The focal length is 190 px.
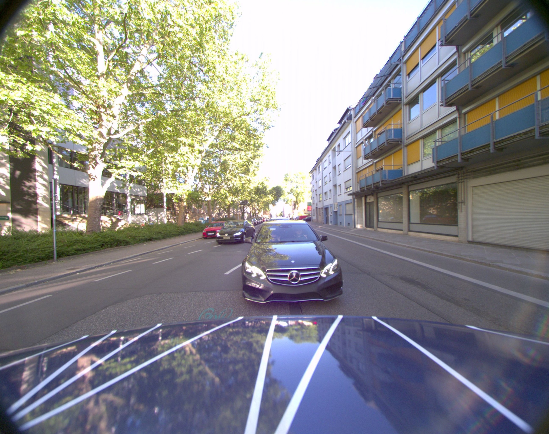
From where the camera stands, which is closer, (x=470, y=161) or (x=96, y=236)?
(x=470, y=161)

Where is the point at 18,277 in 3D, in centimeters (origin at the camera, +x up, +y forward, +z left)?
(-183, 605, 805)

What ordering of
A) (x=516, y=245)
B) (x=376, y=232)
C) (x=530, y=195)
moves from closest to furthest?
(x=530, y=195) < (x=516, y=245) < (x=376, y=232)

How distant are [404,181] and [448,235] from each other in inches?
153

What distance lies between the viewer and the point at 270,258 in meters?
3.76

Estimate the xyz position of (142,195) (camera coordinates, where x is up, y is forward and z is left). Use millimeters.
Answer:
(3826, 30840, 21228)

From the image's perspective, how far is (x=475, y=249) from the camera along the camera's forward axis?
8157mm

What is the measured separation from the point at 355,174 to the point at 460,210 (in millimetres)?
12943

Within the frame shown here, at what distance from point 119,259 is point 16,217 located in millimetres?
10431

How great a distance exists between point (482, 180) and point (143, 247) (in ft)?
57.8

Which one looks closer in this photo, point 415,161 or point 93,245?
point 93,245

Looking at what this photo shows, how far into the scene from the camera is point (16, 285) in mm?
5392

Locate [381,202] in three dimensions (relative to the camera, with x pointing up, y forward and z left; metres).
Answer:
(1.45, 16.76, -9.21)

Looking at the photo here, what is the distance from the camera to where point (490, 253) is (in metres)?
7.34

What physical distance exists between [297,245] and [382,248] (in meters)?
7.29

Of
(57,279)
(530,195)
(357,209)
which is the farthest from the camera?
(357,209)

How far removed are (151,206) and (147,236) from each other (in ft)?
125

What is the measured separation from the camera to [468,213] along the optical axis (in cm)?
879

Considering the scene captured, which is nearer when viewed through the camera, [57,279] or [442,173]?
[57,279]

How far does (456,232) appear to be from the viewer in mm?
9439

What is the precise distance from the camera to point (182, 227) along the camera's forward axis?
18.3 metres

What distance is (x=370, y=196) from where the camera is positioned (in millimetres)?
18153

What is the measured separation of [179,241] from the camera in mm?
15076
